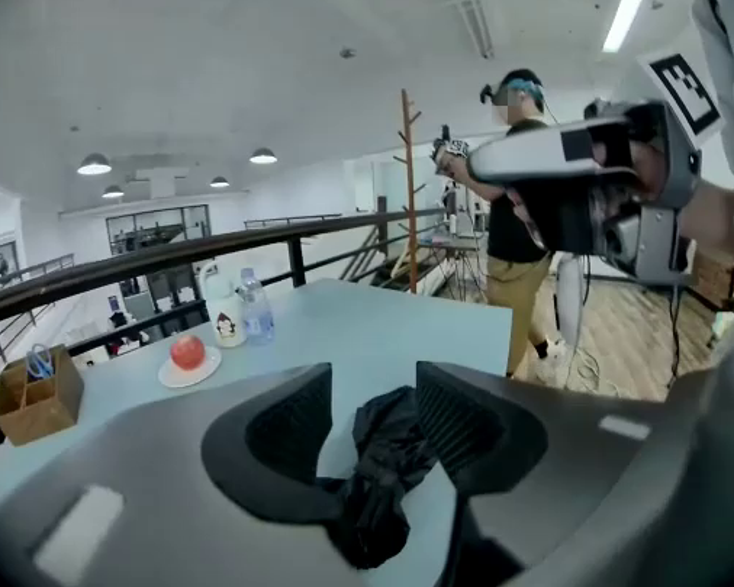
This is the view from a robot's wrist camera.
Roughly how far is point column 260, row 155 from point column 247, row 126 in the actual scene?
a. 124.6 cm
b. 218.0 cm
a

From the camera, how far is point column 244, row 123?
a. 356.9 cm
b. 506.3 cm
a

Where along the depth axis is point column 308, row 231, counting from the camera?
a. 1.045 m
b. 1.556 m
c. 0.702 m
a

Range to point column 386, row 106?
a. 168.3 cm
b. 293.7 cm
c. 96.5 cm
b

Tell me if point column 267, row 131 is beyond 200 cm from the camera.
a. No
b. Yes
b

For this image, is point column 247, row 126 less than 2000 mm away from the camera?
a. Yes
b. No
b

